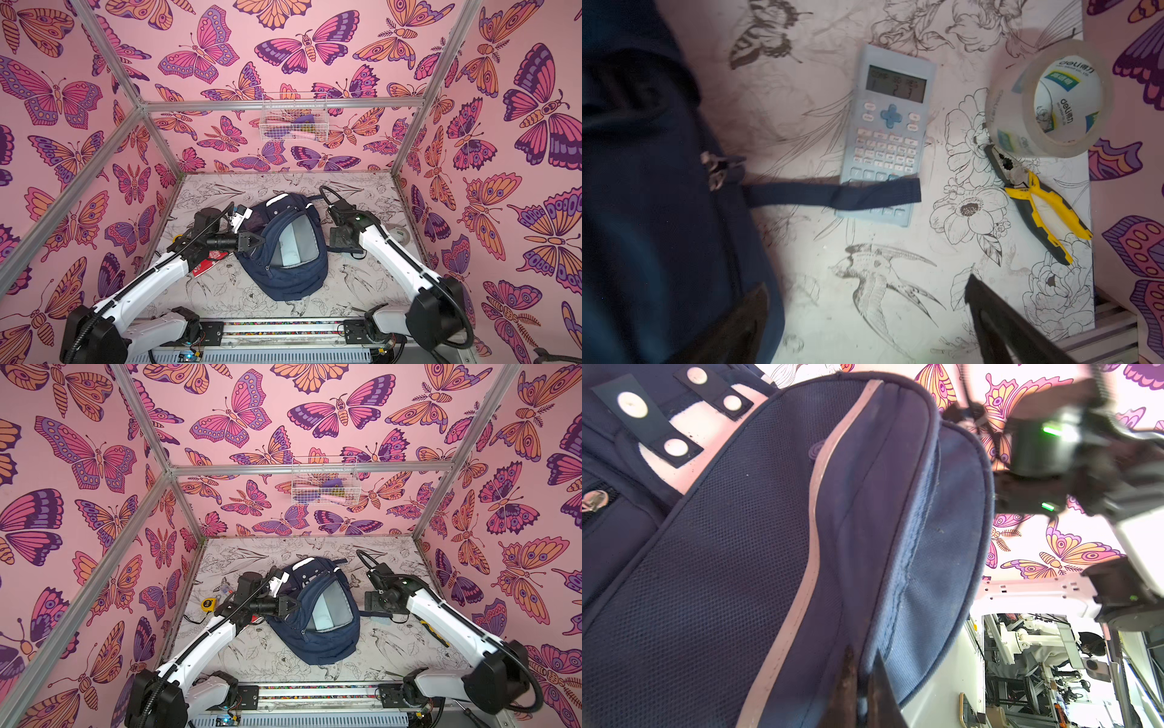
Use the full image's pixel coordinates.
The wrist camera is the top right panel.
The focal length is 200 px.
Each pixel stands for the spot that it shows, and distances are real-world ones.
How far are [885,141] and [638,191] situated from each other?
0.17m

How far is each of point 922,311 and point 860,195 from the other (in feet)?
0.52

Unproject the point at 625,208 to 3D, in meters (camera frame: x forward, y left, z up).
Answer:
(0.102, 0.120, -0.014)

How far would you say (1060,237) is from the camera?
0.864 feet

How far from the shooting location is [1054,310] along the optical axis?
0.27 meters

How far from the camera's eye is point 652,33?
12.9cm

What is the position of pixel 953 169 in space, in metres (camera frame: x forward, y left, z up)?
(0.236, -0.100, 0.008)

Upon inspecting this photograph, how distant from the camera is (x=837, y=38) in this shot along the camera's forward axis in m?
0.21

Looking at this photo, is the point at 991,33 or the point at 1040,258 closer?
the point at 991,33

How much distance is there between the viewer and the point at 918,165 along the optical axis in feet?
0.70

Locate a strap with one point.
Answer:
[833, 192]

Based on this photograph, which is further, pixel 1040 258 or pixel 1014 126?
pixel 1040 258

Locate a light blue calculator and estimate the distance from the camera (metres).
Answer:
(886, 135), 0.204 metres

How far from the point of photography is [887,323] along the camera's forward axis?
24.0 centimetres

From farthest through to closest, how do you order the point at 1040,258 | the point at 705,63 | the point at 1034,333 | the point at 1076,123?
the point at 1040,258, the point at 1076,123, the point at 705,63, the point at 1034,333

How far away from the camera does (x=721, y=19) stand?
0.19 meters

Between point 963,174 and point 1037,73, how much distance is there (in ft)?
0.36

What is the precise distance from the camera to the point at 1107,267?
0.31 meters

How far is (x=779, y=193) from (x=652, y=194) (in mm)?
98
